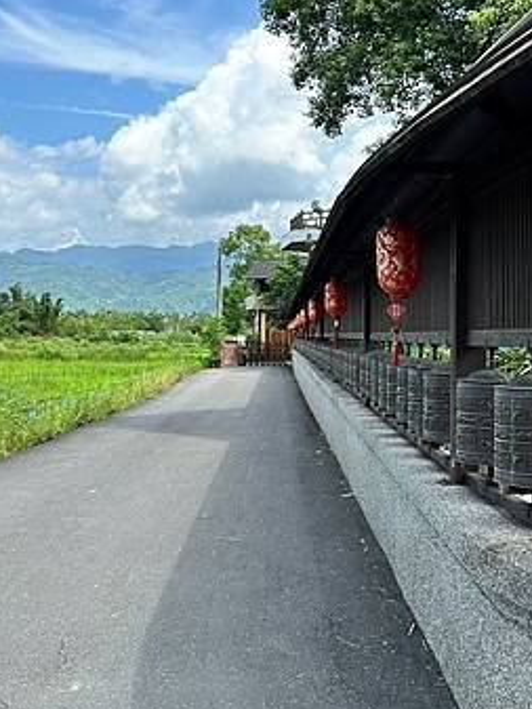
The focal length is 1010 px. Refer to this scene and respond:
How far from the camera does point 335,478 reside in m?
10.0

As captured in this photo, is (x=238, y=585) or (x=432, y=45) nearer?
(x=238, y=585)

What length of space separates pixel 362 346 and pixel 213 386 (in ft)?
49.5

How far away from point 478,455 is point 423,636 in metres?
0.96

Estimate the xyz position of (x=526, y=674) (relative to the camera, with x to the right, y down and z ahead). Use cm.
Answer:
(75, 92, 290)

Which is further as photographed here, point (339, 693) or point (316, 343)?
point (316, 343)

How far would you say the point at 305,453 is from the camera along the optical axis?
39.9 feet

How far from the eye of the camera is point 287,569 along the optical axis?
20.2 ft

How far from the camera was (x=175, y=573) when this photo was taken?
6102mm

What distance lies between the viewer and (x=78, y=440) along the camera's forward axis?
14.1 m

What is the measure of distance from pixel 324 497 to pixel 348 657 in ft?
14.7

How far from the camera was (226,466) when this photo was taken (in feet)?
36.8

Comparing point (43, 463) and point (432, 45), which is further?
point (432, 45)

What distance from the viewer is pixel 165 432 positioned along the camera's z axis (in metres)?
15.2

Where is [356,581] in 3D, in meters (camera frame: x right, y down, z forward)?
(0.52, 1.30, 5.79)

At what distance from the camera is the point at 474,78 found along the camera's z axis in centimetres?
316

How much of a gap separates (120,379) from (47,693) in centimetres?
2103

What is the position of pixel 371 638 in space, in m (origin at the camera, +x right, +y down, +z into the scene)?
(0.49, 1.31, 4.70)

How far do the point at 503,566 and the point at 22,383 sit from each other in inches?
871

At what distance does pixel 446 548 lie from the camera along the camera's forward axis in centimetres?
402

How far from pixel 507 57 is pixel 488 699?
2.00 m

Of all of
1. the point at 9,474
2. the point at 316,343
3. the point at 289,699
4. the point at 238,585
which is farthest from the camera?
the point at 316,343

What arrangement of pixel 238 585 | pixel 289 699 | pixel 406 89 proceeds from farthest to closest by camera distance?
pixel 406 89
pixel 238 585
pixel 289 699
